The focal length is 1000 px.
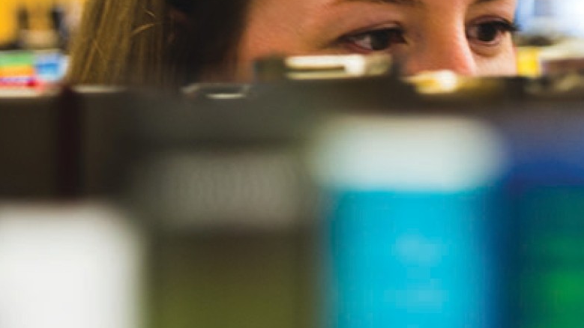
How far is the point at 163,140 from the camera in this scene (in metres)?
0.28

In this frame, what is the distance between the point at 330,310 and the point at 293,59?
71 millimetres

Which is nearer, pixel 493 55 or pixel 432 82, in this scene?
pixel 432 82

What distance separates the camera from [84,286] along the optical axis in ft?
0.92

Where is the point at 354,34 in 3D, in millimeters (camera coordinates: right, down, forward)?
(57, -118, 915)

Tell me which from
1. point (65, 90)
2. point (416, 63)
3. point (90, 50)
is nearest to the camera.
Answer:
point (65, 90)

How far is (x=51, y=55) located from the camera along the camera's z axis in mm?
2037

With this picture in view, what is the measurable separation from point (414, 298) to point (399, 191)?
3 cm

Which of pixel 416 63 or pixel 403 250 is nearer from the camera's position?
pixel 403 250

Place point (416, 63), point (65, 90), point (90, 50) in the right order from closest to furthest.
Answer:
1. point (65, 90)
2. point (416, 63)
3. point (90, 50)

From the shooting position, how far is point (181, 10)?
0.98 m

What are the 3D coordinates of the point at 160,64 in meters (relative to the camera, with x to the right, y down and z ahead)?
(-0.12, -0.09, 0.94)

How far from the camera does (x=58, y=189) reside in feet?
0.91

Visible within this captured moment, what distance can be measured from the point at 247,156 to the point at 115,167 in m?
0.04

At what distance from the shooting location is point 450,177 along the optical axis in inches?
11.0

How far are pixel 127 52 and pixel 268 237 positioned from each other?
0.69 metres

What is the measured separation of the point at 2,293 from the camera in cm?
28

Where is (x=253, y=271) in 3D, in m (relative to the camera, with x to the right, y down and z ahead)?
(-0.01, 0.03, 0.28)

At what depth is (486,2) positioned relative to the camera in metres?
0.94

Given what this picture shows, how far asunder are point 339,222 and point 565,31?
2.49m

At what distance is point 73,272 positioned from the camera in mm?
279

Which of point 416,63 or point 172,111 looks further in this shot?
point 416,63

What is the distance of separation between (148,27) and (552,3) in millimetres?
2140
